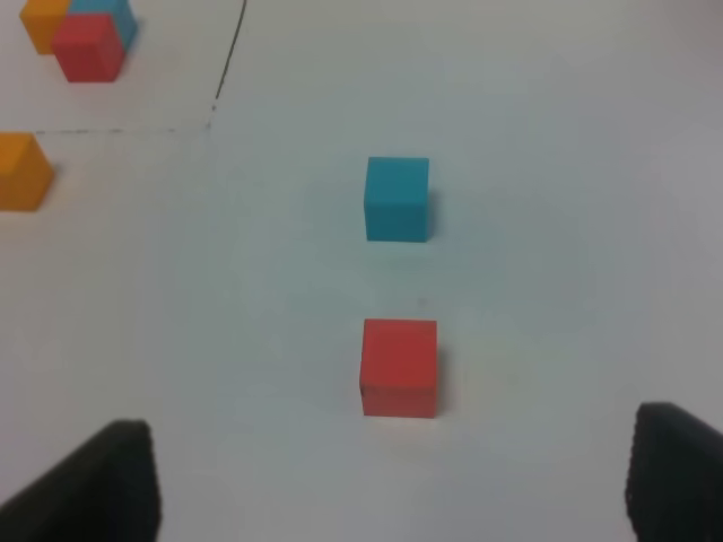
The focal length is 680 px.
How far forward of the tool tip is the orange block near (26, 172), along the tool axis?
The orange block near (26, 172) lies ahead of the gripper tips, along the gripper axis, by 14.7 in.
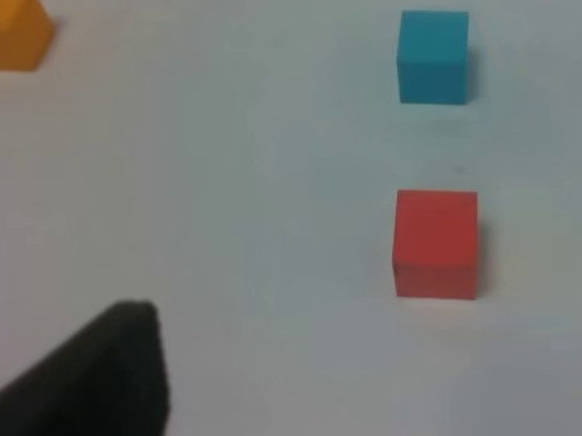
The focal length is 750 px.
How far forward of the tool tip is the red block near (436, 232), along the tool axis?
The red block near (436, 232) lies ahead of the gripper tips, along the gripper axis, by 8.5 in.
